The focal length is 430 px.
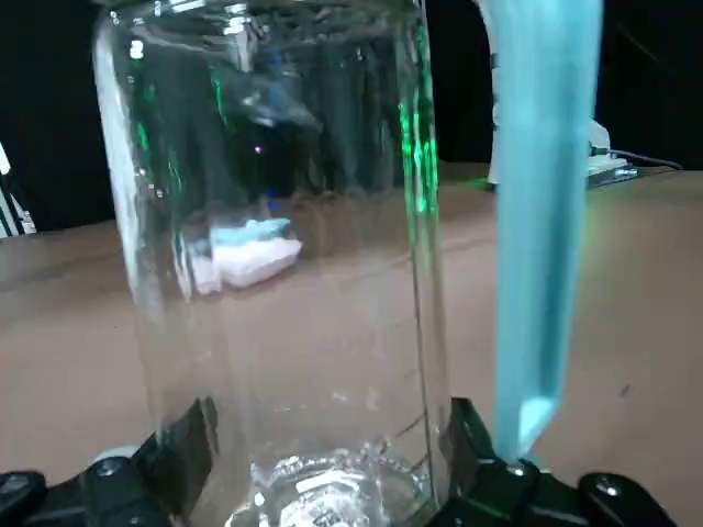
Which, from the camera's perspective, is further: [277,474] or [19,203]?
[19,203]

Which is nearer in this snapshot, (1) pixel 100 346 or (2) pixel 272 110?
(2) pixel 272 110

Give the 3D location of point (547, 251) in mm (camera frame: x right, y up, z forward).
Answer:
(43, 4, 93)

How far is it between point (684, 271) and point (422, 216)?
283 millimetres

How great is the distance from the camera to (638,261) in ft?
1.094

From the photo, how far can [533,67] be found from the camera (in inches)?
3.34

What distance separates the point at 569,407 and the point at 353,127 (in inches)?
6.19

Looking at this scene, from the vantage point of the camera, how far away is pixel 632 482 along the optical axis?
0.092 m

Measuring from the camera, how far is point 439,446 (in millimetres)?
137

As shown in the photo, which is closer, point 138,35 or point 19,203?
point 138,35

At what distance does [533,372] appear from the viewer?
0.323ft

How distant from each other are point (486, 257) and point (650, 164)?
46.8 cm

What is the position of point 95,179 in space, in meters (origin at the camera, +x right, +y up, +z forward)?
(-0.660, 0.230, 1.080)

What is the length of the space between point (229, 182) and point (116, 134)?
0.094ft

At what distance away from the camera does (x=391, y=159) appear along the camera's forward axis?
0.111 metres

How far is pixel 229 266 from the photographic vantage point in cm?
10.7

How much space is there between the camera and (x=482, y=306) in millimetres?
297
